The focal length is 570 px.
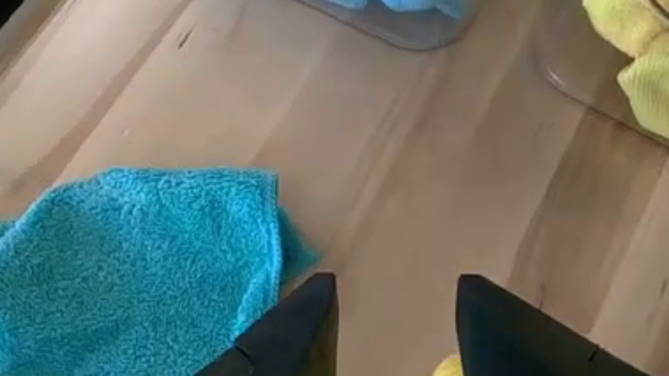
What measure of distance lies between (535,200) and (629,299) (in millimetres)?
60

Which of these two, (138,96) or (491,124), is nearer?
(491,124)

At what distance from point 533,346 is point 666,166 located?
240 mm

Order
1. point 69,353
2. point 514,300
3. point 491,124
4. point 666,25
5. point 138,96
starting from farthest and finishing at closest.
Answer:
point 138,96
point 491,124
point 69,353
point 666,25
point 514,300

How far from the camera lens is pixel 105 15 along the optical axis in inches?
13.55

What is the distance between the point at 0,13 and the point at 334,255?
0.255 metres

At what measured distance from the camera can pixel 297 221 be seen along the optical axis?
0.928 ft

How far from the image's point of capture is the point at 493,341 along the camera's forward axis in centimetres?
8.3

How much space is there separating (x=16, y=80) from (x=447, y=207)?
0.255 metres

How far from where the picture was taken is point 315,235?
0.279 meters

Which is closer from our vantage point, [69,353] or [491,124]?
[69,353]

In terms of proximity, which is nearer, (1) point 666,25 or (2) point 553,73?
(1) point 666,25

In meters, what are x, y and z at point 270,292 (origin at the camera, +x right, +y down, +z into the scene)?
(-0.028, 0.046, 0.251)

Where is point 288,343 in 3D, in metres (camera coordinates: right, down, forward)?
(-0.006, 0.020, 0.075)

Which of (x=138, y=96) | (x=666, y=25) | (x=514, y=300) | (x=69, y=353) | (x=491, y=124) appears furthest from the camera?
(x=138, y=96)

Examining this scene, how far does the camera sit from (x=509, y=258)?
0.863ft

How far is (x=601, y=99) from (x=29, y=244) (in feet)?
0.936

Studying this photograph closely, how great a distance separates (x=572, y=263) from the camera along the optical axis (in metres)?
0.258

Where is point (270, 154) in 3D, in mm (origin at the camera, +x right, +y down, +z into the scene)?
(-32, -17, 298)

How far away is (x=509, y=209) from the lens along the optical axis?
272 millimetres

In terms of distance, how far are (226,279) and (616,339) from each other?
0.176m

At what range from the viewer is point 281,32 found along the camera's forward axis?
32.5cm

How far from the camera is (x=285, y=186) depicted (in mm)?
291
